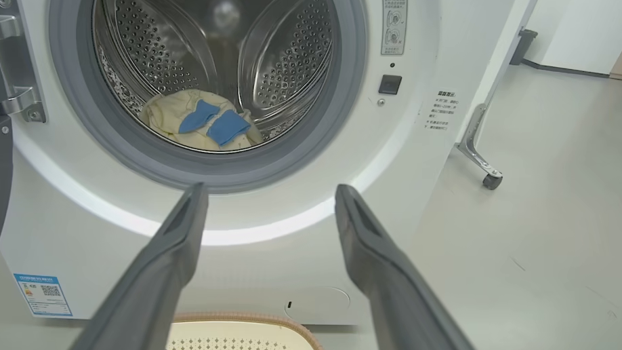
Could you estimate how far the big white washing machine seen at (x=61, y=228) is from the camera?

I'd estimate 40.2 centimeters.

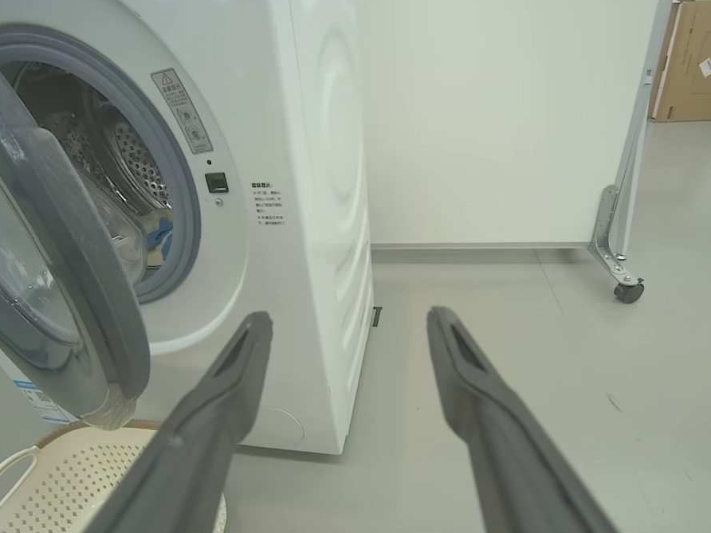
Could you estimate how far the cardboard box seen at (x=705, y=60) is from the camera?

I'd estimate 242.1 centimeters.

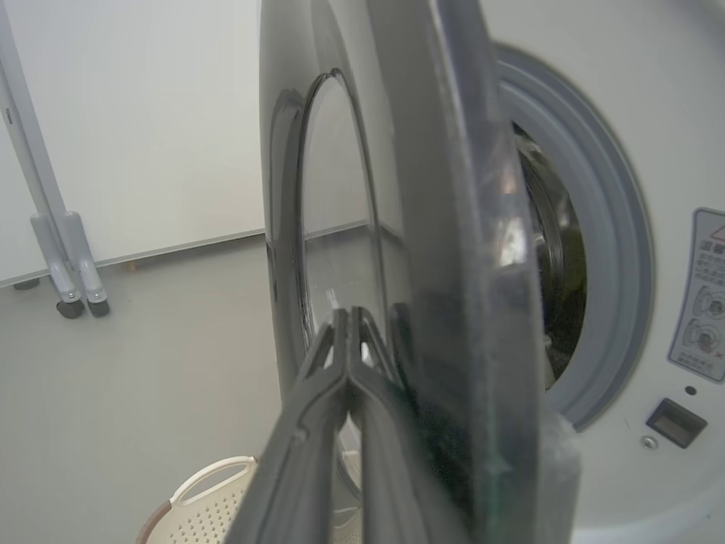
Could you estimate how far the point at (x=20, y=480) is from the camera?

I'd estimate 57.1 centimeters.

